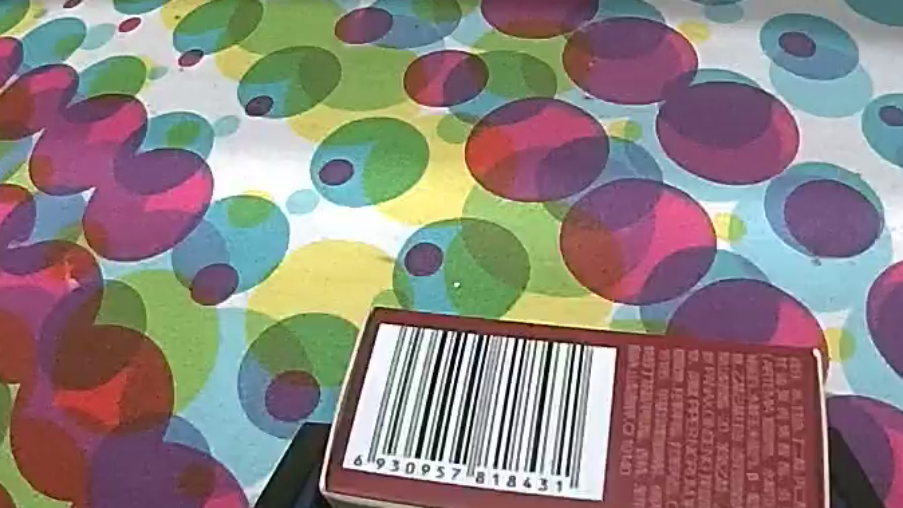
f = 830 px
What's the real length of the barcode at (453, 408), longest dimension? A rough figure will do. -> 3cm
